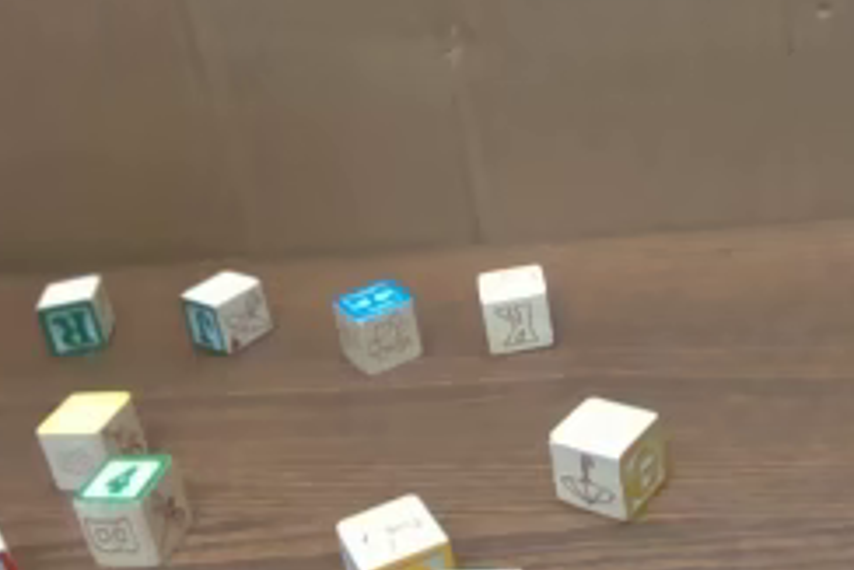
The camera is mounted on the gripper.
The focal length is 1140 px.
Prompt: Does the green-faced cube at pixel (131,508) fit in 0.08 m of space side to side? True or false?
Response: true

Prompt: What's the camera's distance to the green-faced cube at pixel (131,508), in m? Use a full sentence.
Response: Along the camera's viewing axis, the green-faced cube at pixel (131,508) is 0.417 m out.

